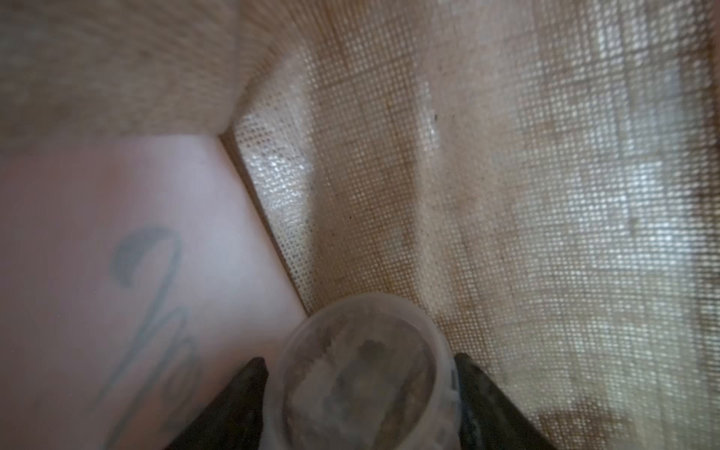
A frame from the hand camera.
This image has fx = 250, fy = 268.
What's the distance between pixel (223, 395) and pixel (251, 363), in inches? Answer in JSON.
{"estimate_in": 0.6}

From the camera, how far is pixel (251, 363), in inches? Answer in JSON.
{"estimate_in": 3.4}

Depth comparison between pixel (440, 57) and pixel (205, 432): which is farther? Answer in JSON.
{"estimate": "pixel (440, 57)"}

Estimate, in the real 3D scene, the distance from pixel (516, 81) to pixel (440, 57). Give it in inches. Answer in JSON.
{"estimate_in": 1.0}

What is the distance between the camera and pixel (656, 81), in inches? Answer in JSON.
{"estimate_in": 2.8}

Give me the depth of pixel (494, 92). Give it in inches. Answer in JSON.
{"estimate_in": 3.3}

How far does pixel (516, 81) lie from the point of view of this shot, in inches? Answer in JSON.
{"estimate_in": 3.2}

